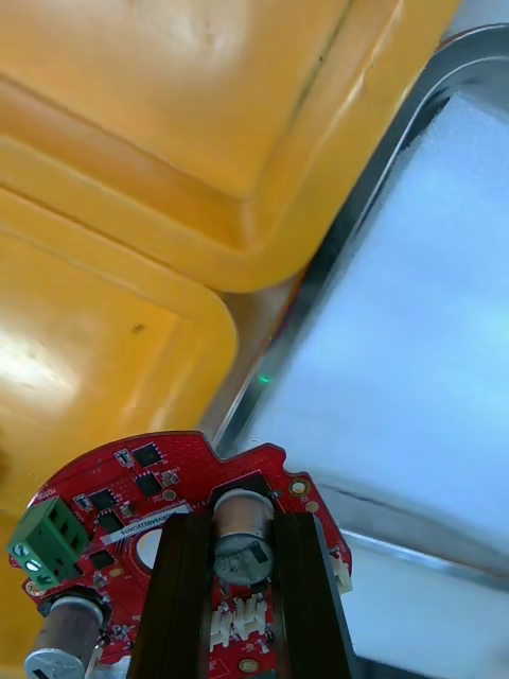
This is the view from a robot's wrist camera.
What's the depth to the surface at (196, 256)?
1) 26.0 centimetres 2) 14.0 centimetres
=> 2) 14.0 centimetres
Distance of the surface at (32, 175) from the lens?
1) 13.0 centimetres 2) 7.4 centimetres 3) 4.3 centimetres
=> 1) 13.0 centimetres
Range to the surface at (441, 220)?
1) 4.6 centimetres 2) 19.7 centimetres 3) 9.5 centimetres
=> 2) 19.7 centimetres
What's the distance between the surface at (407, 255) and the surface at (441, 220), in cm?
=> 2.2 centimetres
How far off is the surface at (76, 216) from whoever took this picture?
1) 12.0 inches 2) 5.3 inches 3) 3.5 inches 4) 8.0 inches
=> 2) 5.3 inches
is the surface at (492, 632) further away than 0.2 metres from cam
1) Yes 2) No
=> 1) Yes
